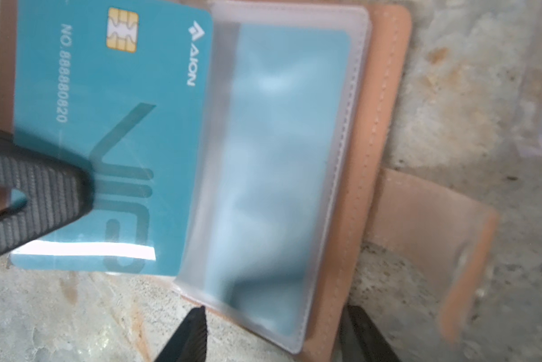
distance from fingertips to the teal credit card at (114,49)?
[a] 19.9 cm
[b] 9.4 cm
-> [b]
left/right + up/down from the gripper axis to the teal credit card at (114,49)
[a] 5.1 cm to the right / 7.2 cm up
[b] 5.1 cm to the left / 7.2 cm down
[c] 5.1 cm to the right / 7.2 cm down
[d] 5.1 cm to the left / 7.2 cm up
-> [d]
